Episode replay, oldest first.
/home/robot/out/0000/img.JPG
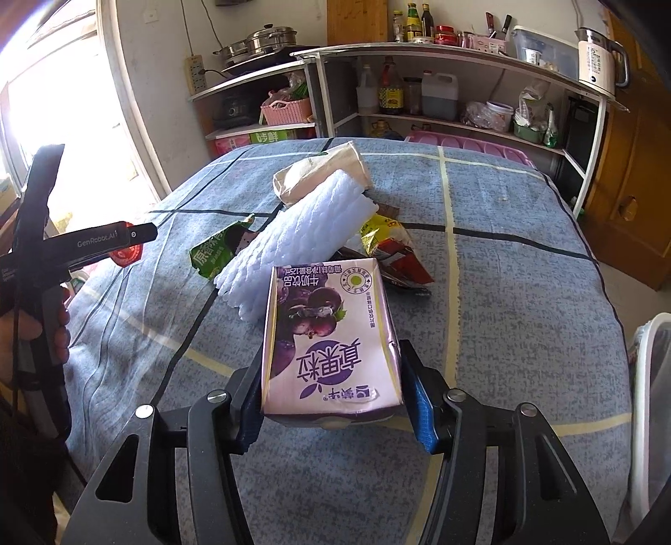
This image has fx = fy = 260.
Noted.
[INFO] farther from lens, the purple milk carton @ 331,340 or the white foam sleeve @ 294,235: white foam sleeve
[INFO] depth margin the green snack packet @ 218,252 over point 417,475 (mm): 94
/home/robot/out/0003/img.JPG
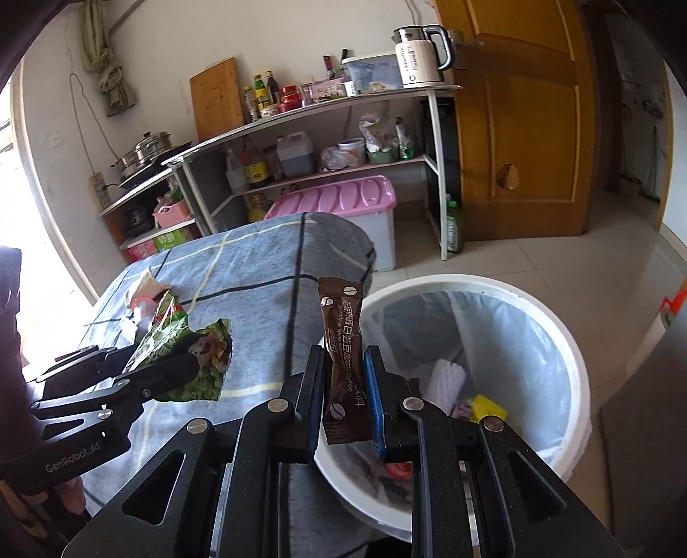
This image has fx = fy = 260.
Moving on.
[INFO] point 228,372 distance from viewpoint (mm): 233
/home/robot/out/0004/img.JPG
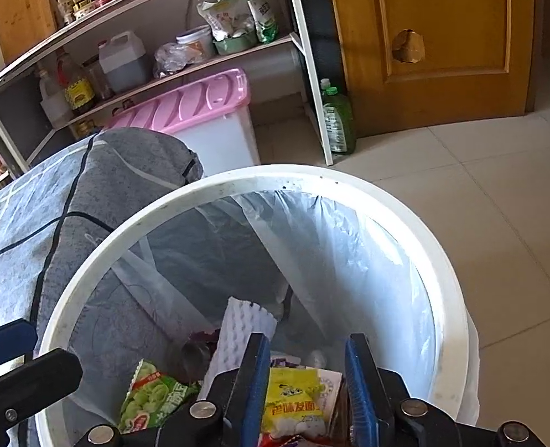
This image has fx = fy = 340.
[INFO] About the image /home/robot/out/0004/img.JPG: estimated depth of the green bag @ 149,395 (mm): 193
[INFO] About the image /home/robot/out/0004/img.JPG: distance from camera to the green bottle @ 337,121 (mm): 1027
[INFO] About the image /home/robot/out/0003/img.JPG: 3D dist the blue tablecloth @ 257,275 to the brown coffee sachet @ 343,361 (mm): 264
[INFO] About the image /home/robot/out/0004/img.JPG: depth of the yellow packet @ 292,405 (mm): 175
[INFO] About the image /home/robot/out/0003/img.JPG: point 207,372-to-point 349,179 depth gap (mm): 1063
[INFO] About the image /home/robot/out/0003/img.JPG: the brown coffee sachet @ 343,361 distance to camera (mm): 114
